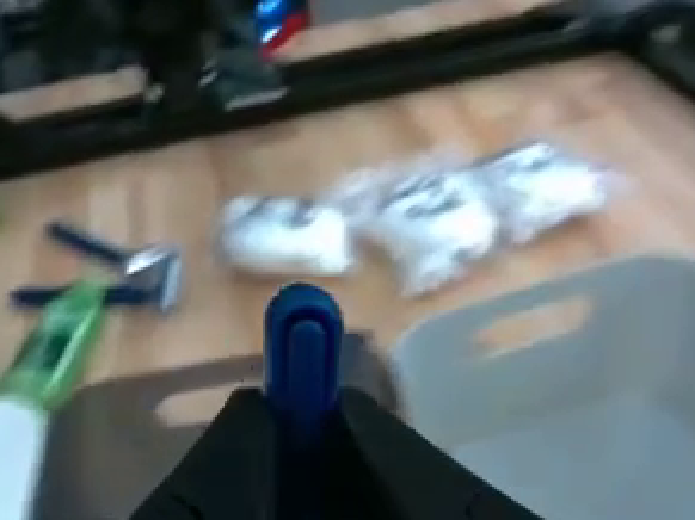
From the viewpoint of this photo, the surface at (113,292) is 473 millimetres away.
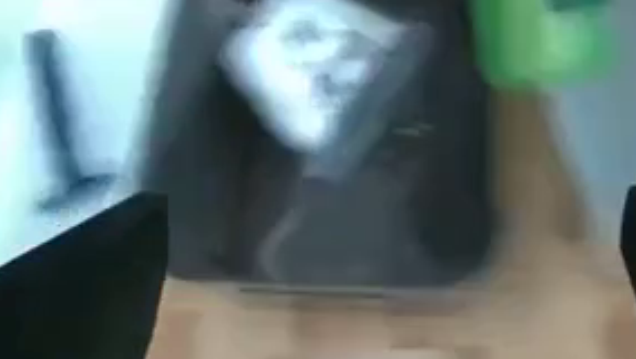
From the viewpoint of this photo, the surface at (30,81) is 411 millimetres away.
